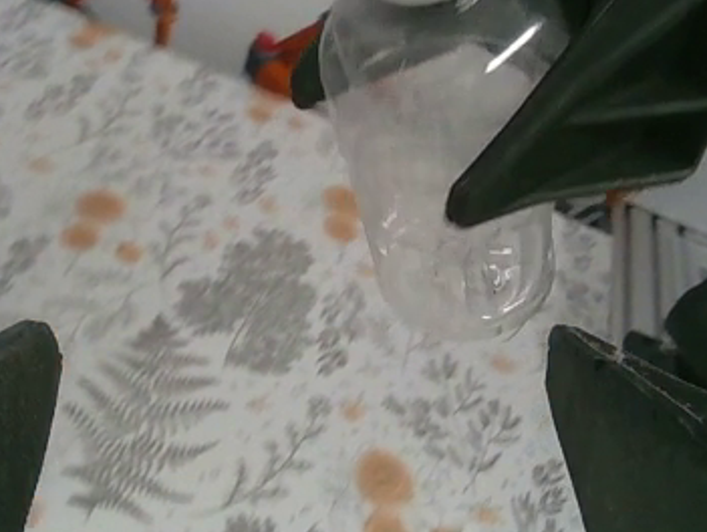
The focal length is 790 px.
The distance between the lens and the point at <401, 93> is 192mm.
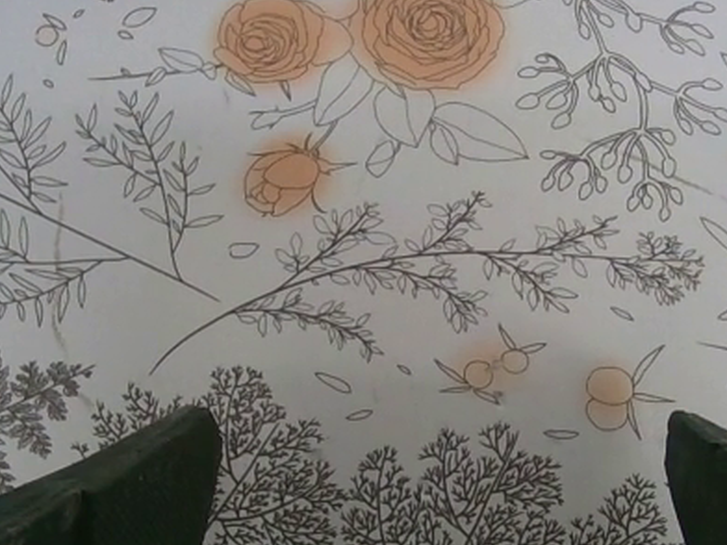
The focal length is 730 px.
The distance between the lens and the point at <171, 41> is 198mm.
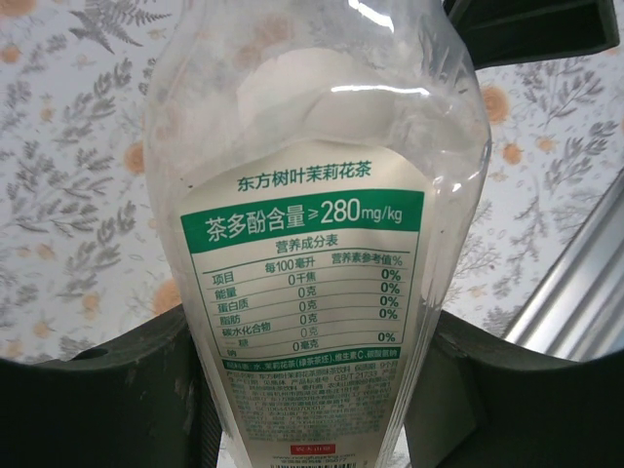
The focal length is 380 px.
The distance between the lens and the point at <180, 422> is 88mm.
